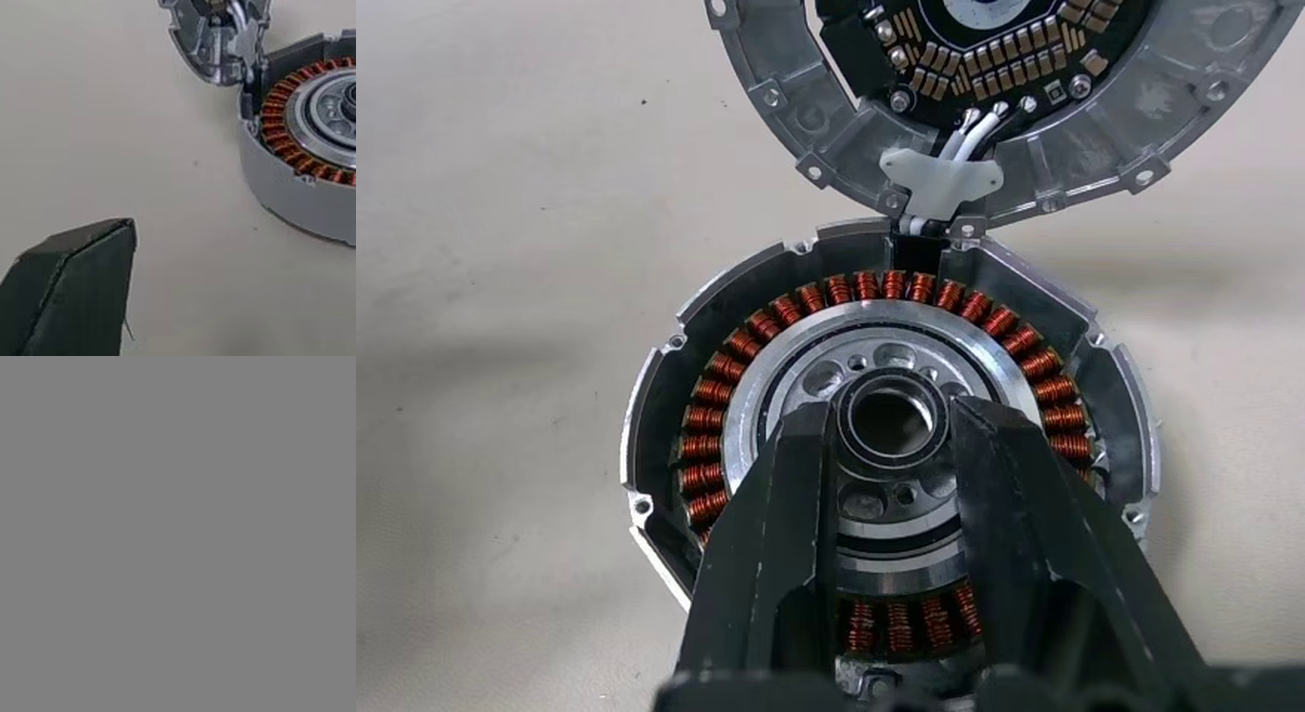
What distance is pixel (80, 287) from the camera at? No need to be exact. Write numbers in words. -> Eight centimetres.
What distance is pixel (275, 247) from the camera at? No need to be exact. Write numbers in words. -> Eighteen centimetres.
What distance is pixel (223, 47) from the camera at? No need to be exact. Write numbers in words. -> Sixteen centimetres.
What distance is pixel (164, 173) from the camera at? No need to be exact. Write numbers in words. -> Twenty-one centimetres.
What distance is pixel (339, 334) from the camera at? No need to be exact. Write numbers in words. -> Sixteen centimetres.
